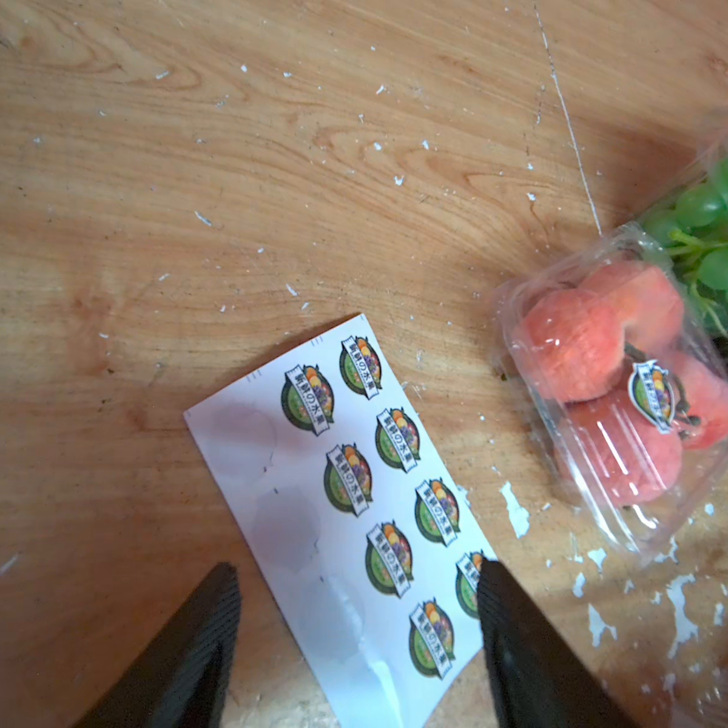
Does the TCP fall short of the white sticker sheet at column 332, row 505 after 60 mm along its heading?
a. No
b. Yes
a. No

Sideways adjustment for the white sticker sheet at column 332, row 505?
left by 7 mm

